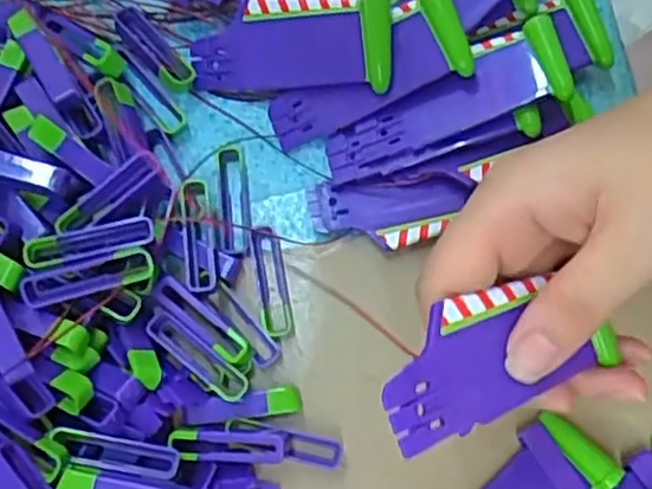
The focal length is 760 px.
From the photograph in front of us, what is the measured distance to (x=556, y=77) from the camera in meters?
0.301

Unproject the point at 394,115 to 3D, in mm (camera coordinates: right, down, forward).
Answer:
(29, -54, 317)

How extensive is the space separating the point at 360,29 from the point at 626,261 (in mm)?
152

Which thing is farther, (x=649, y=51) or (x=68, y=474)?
(x=649, y=51)

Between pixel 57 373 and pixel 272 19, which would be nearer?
pixel 57 373

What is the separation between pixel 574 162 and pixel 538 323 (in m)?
0.049

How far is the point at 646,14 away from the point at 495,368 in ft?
2.163

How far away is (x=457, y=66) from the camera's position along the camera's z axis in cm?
30.7

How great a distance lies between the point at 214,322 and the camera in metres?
0.305

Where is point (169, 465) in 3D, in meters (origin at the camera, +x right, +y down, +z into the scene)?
(-0.058, 0.083, 0.287)

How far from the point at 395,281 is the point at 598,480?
0.114 m

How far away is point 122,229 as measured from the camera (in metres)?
0.296

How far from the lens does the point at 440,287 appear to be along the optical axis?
229mm

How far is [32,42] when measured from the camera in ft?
1.053

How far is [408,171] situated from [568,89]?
72 millimetres

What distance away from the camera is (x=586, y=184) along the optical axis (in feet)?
0.702

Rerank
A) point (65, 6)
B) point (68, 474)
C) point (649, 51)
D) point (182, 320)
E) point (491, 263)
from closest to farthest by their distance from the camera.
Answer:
1. point (491, 263)
2. point (68, 474)
3. point (182, 320)
4. point (65, 6)
5. point (649, 51)

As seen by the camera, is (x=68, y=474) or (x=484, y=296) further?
(x=68, y=474)

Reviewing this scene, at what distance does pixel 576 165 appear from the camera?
218 millimetres

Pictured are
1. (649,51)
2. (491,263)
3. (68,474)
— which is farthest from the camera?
(649,51)

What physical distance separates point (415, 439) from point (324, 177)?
0.478ft

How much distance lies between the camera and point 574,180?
214 mm

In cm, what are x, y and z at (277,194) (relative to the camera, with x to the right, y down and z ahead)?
(-2.1, -2.1, 33.2)
